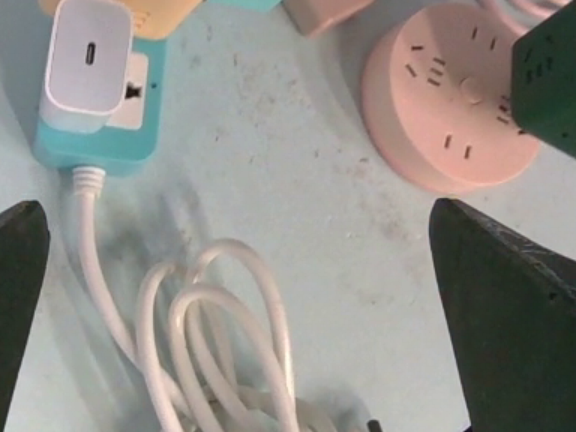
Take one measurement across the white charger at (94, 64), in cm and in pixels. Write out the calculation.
Physical span ≈ 2.6 cm
Edges: (48, 57), (125, 70)
Span in pixels = sqrt((125 - 48)^2 + (70 - 57)^2) = 78 px
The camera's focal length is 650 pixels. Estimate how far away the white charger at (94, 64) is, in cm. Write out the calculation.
Depth = focal length * physical span / span in pixels = 650 * 2.6 / 78 = 21.7 cm
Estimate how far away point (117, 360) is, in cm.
27.3
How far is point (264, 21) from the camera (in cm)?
33.6
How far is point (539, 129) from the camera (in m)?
0.301
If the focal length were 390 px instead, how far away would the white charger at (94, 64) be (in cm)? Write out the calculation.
Depth = focal length * physical span / span in pixels = 390 * 2.6 / 78 = 13.0 cm
